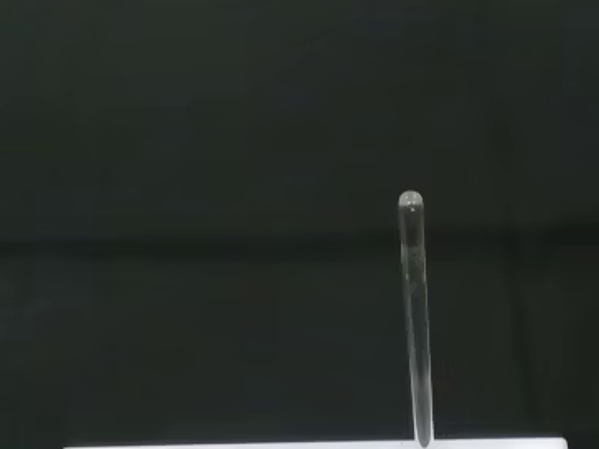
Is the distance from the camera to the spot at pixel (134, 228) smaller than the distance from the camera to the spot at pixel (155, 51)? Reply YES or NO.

YES

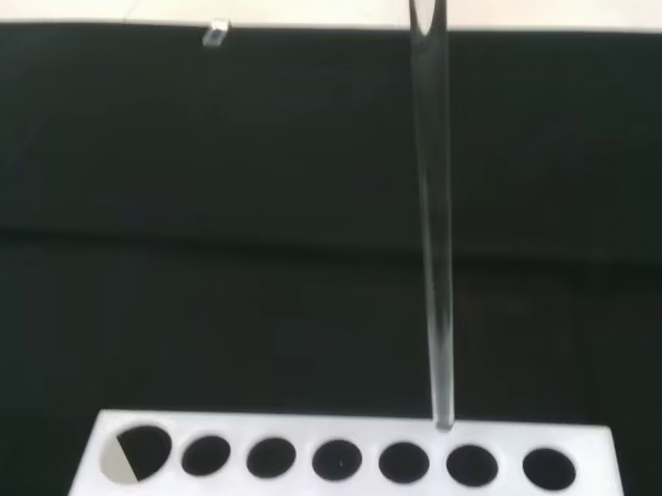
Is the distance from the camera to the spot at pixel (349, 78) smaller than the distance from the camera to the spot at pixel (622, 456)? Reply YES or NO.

NO

